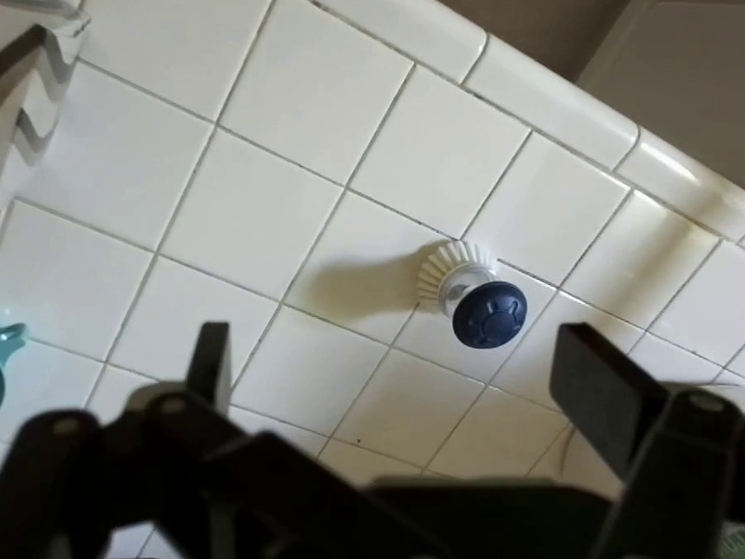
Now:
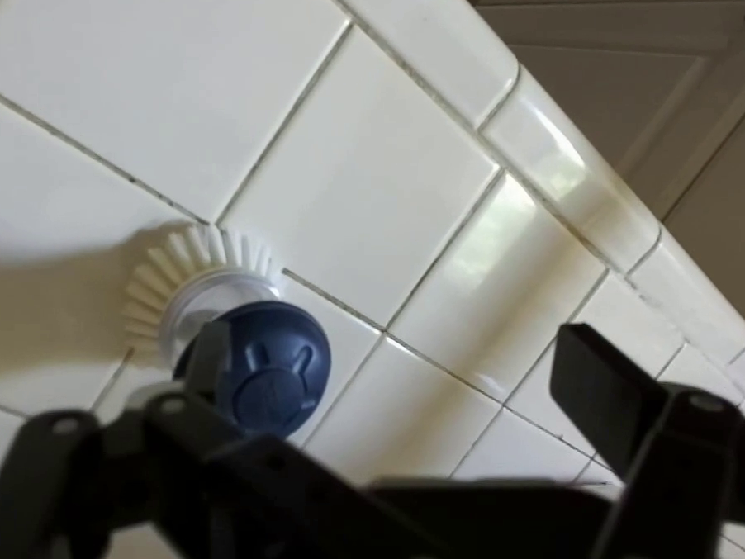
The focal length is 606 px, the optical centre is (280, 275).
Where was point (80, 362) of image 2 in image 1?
[394, 311]
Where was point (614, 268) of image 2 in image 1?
[727, 239]
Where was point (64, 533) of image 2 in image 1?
on the gripper
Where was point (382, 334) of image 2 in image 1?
[557, 290]
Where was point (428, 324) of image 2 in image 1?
[587, 283]
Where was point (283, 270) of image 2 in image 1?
[497, 259]
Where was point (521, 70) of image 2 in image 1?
[640, 130]
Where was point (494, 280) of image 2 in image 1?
[632, 253]
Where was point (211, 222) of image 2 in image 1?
[458, 239]
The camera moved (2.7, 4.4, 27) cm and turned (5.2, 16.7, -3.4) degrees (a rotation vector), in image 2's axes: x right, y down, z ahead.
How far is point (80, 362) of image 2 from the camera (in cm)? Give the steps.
In image 1: (394, 311)
Lens distortion: small
With the camera's turn undone = (394, 311) rotated by (-5.2, -16.7, 3.4) degrees = (212, 368)
Parallax in x = 212 - 80 = 132 px
Pixels from centre = 212 - 280 = -68 px
Depth = (focal length * move right - pixels from centre * move ahead) / parallax = (606 * 2.7 - (-68) * 27) / 132 = (1636.2 - (-1836)) / 132 = 3472.2 / 132 = 26.3 cm
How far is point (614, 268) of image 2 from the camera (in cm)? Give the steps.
In image 1: (727, 239)
Lens distortion: small
With the camera's turn undone = (727, 239) rotated by (-5.2, -16.7, 3.4) degrees = (497, 314)
Parallax in x = 497 - 614 = -117 px
Pixels from centre = 497 - 280 = 217 px
Depth = (focal length * move right - pixels from centre * move ahead) / parallax = (606 * 2.7 - 217 * 27) / (-117) = (1636.2 - 5859) / (-117) = -4222.8 / (-117) = 36.1 cm
